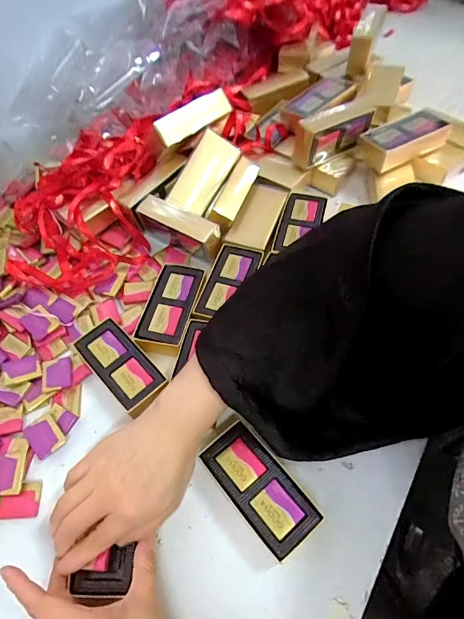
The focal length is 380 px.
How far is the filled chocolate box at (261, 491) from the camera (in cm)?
35.9
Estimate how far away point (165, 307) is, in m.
0.447
